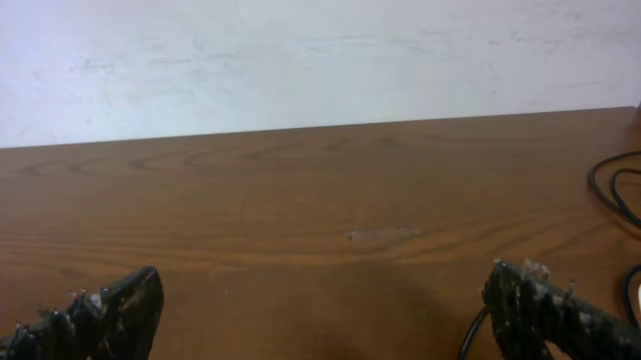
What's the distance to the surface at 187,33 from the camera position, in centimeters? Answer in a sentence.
Relative to the camera, the surface at 187,33 sits at a depth of 53.9 centimeters.
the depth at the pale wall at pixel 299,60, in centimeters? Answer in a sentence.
In camera coordinates, the pale wall at pixel 299,60 has a depth of 55.9 centimeters.
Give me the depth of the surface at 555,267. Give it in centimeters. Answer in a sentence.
Along the camera's viewing axis, the surface at 555,267 is 29.8 centimeters out.
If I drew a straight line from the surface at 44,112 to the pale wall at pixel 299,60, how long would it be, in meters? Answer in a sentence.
The estimated distance from the pale wall at pixel 299,60 to the surface at 44,112 is 0.500 meters.
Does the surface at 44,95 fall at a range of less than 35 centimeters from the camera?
No
